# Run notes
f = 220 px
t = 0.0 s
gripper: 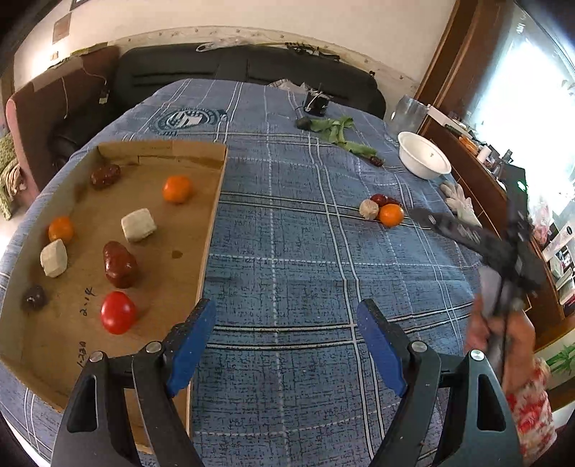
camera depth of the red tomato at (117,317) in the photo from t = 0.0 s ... 0.116 metres
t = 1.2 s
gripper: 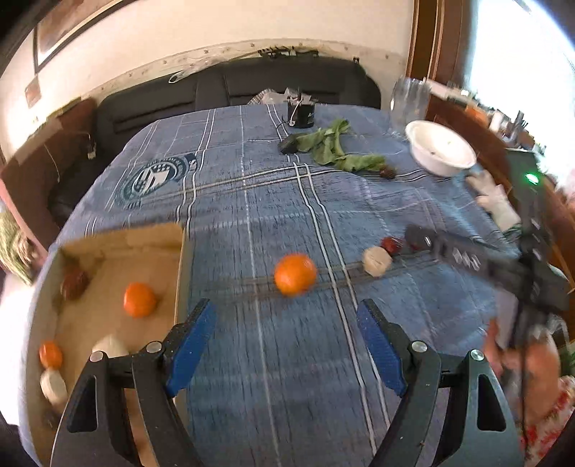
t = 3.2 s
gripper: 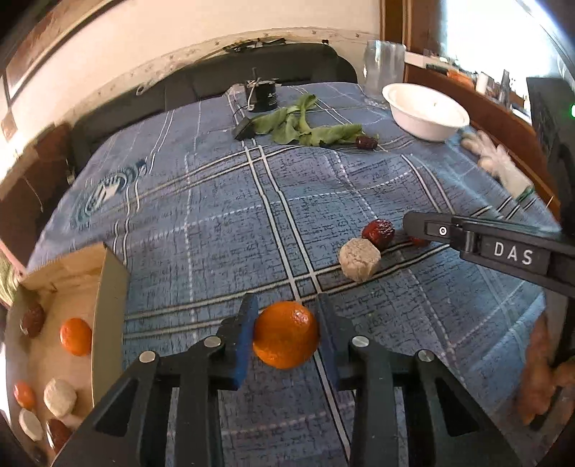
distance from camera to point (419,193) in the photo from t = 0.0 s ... 0.363 metres
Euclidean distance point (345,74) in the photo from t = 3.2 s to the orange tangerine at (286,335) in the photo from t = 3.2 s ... 1.346 metres
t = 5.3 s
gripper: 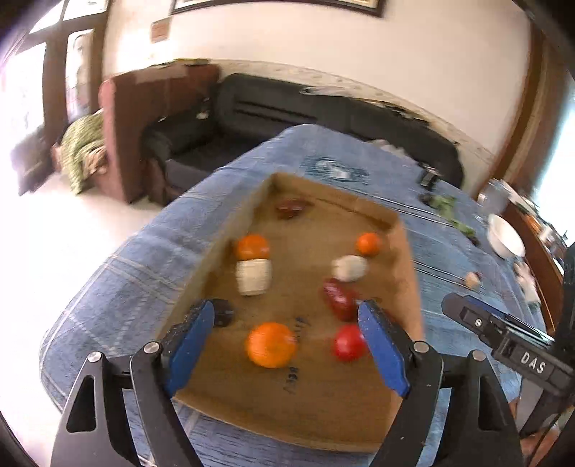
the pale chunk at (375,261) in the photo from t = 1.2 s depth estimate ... 0.196 metres
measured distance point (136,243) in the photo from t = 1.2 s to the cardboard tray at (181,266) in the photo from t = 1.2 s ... 0.083 metres
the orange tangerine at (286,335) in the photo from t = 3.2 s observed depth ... 0.098 metres
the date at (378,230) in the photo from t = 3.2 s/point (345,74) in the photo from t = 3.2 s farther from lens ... point (345,74) in the photo from t = 3.2 s
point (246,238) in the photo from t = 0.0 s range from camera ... 0.219 metres
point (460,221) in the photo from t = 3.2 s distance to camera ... 0.086 metres
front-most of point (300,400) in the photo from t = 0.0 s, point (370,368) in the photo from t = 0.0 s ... point (300,400) in the photo from t = 0.0 s
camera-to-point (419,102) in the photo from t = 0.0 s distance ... 0.424 metres
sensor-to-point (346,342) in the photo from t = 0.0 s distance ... 0.177 metres
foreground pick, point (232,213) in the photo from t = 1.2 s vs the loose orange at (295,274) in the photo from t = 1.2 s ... the loose orange at (295,274) in the photo from t = 1.2 s
